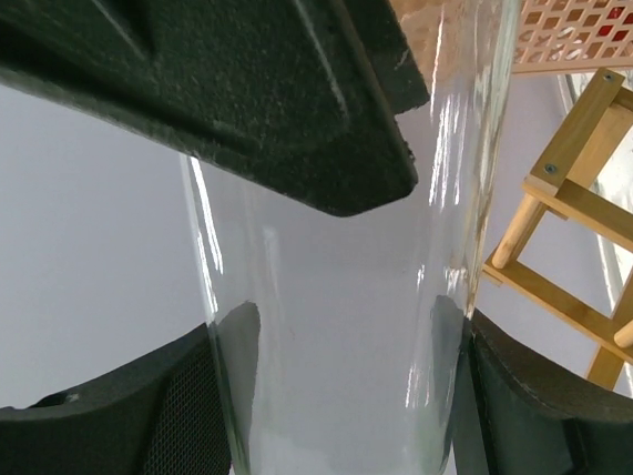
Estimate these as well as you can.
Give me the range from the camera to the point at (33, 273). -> 59.9 centimeters
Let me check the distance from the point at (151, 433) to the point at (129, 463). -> 0.7 centimeters
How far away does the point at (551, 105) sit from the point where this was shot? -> 65.7 centimeters
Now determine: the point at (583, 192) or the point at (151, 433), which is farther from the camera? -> the point at (583, 192)
